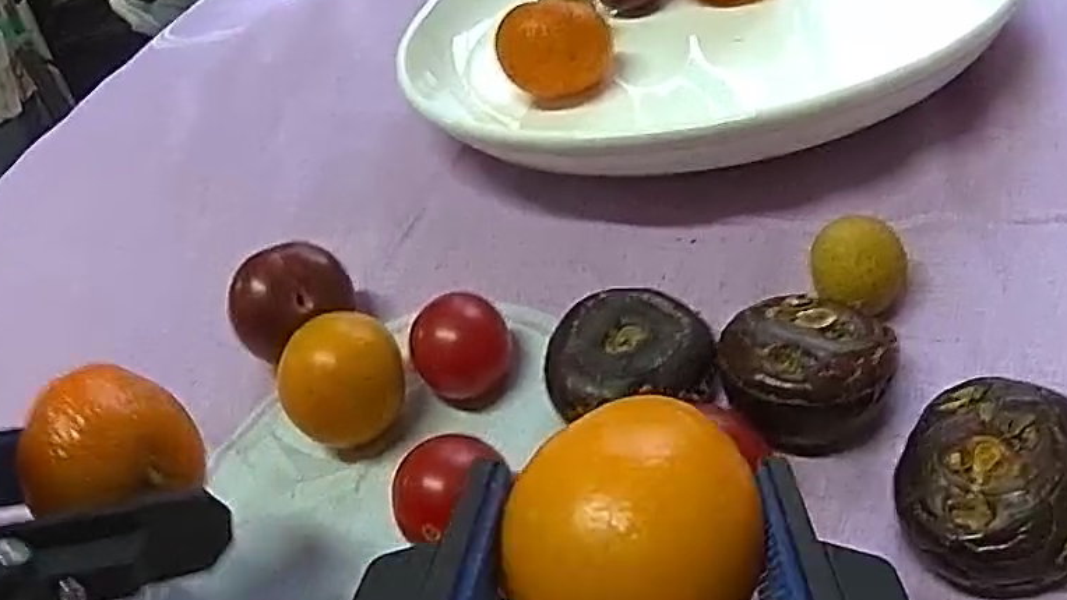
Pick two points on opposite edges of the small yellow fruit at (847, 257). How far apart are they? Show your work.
Physical size ≈ 2.7 cm
Edge pixels: (810, 246), (910, 277)
Size in pixels = √((910 − 810)² + (277 − 246)²) = 105 px
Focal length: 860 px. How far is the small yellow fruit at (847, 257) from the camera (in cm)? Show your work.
Distance = focal length × physical size / size in pixels = 860 × 2.7 / 105 = 22.1 cm
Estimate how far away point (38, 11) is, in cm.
160.7
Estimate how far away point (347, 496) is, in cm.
22.0
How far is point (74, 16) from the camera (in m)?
1.57
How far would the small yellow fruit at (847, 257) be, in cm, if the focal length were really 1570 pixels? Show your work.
Distance = focal length × physical size / size in pixels = 1570 × 2.7 / 105 = 40.4 cm
